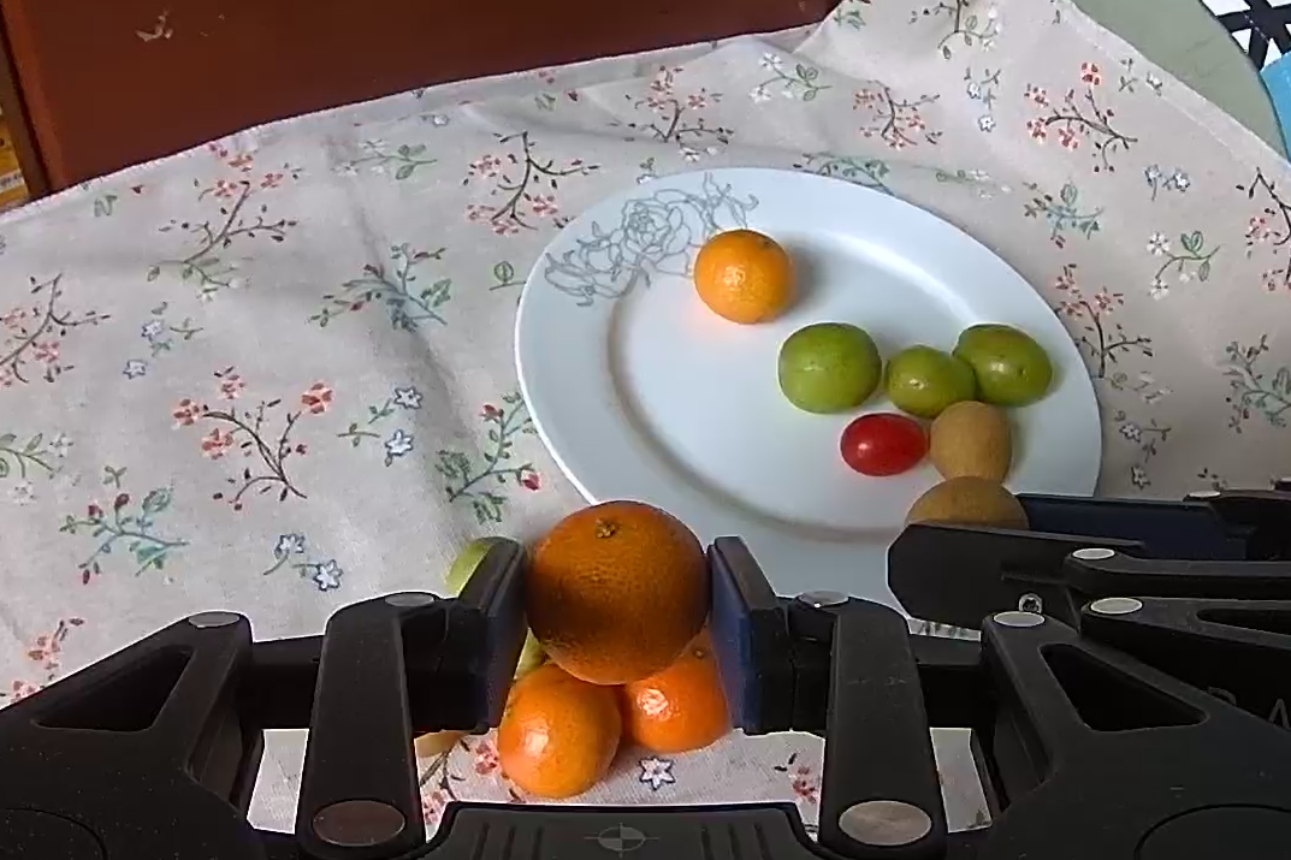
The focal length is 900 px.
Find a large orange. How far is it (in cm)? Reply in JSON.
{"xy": [619, 580], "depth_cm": 14.0}
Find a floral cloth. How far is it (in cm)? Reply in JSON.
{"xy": [224, 374], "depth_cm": 27.7}
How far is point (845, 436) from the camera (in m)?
0.265
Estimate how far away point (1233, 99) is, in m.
0.302
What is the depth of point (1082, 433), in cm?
27.6
